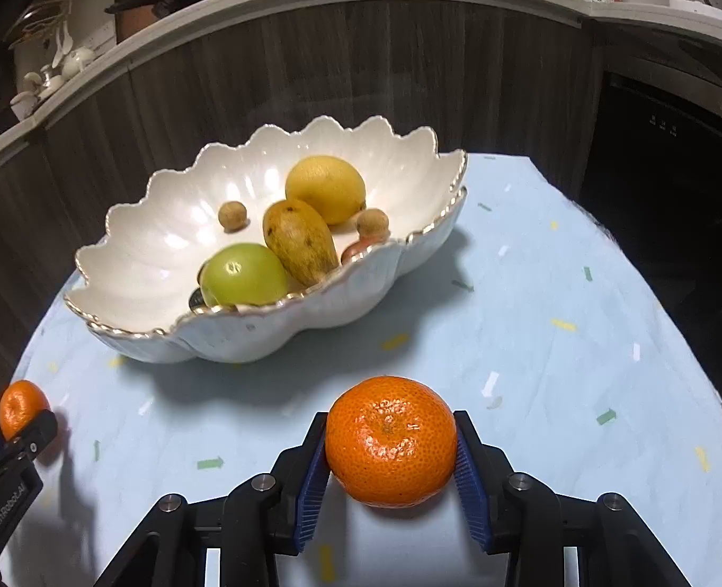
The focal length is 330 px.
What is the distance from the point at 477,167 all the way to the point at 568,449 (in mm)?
305

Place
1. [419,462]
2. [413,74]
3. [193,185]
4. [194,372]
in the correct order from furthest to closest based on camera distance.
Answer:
1. [413,74]
2. [193,185]
3. [194,372]
4. [419,462]

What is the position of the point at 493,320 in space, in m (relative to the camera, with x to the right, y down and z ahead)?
(0.074, 0.014, 0.171)

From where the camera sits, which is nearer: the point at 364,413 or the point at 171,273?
the point at 364,413

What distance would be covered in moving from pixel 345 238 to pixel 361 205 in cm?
2.7

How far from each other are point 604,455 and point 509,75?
67.9 centimetres

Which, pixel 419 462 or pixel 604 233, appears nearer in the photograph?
pixel 419 462

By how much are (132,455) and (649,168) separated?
74.5cm

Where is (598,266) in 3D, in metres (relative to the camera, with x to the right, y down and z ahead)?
(0.169, -0.025, 0.190)

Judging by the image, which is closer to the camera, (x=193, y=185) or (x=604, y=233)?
(x=604, y=233)

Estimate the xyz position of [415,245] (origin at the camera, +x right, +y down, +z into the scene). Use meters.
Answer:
(0.023, -0.021, 0.140)

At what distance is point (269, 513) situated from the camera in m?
0.06

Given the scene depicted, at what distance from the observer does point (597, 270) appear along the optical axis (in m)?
0.19

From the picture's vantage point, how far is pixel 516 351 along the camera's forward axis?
0.15 meters

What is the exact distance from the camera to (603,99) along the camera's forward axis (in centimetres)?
44.4

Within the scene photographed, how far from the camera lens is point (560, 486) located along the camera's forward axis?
3.88 inches

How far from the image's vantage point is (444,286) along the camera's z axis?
19.7 cm

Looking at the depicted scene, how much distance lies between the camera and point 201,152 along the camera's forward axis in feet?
0.95

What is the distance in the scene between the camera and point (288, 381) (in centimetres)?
15.9

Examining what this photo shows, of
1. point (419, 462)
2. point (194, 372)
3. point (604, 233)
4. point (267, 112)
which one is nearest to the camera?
point (419, 462)

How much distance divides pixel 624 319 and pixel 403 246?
0.15 m

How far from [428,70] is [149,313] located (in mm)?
611

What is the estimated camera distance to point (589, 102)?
485mm
